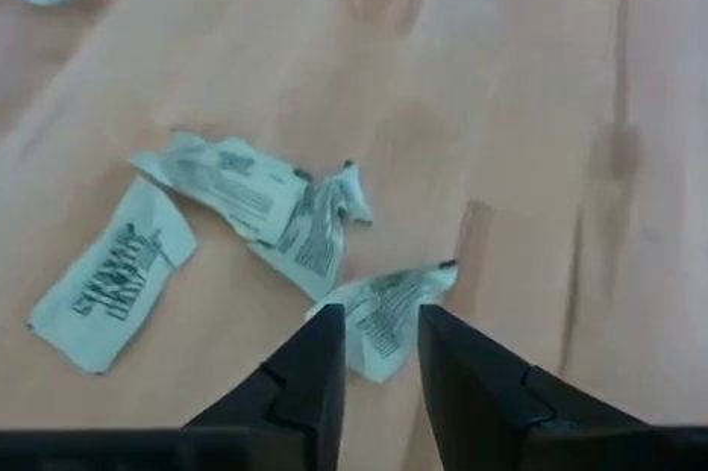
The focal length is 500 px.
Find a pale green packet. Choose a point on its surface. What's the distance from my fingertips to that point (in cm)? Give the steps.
Where the fingertips would meet: pixel (393, 331), depth ≈ 10.9 cm
Pale green packet: pixel (91, 312), depth ≈ 15.5 cm
Ahead = object depth - fingertip depth = 15.5 - 10.9 = 4.6 cm
Right of the fingertips ≈ -9.0 cm
Down from the fingertips ≈ 0.2 cm
Distance = sqrt(ahead^2 + right^2 + down^2) = sqrt(4.6^2 + (-9.0)^2 + 0.2^2) = 10.1 cm
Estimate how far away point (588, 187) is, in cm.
20.2
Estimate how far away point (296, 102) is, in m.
0.208
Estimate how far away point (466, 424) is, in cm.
8.4
